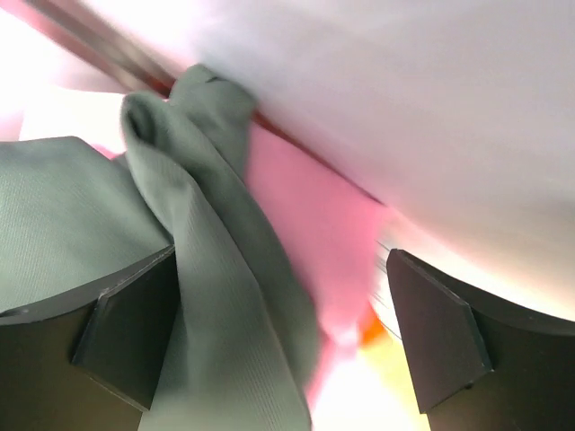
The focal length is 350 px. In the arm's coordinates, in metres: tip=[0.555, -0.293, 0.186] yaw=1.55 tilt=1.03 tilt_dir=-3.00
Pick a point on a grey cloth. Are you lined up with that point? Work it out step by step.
Grey cloth: at (83, 215)
Where the gripper would land if it went straight down: (282, 257)
Error right in the picture: about -0.077 m
Error up in the picture: about 0.016 m
Picture right, in the arm's axes = (cos(yaw), sin(yaw)) = (cos(1.55), sin(1.55)) = (0.021, 1.000)
Picture up, in the arm's axes = (-sin(yaw), cos(yaw)) = (-1.000, 0.021)
Move = error right * picture right + error up * picture up = -0.077 * (0.021, 1.000) + 0.016 * (-1.000, 0.021) = (-0.018, -0.077) m
Goal = tip + move = (0.555, -0.293) + (-0.018, -0.077) = (0.537, -0.370) m
Distance to move = sqrt((-0.018)^2 + (-0.077)^2) = 0.079 m
Lined up (within 0.02 m)? 0.079 >= 0.02, so no
